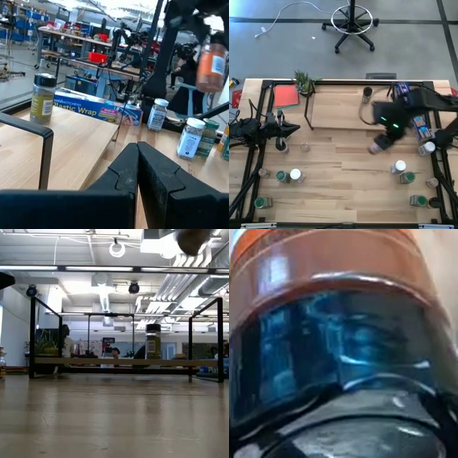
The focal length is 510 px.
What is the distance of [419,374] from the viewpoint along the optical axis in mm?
78

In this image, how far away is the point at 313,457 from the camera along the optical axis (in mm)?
82

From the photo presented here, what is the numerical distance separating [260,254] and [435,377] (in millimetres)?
40

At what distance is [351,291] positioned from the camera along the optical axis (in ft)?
0.28

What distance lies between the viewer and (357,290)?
3.32 inches

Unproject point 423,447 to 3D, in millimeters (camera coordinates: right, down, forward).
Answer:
(13, 17, 85)

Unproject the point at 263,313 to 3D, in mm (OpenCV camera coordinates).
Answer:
(-14, -5, 85)

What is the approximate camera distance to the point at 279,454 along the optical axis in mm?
81

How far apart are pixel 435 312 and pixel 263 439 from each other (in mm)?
38

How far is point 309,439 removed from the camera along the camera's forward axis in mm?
79

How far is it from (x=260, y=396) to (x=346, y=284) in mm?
24

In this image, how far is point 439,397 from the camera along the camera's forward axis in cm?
7.9

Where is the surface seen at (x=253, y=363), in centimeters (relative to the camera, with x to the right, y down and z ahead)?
(-1.5, 0.3, 8.1)

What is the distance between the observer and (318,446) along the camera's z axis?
80 millimetres

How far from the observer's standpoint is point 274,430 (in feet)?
0.25
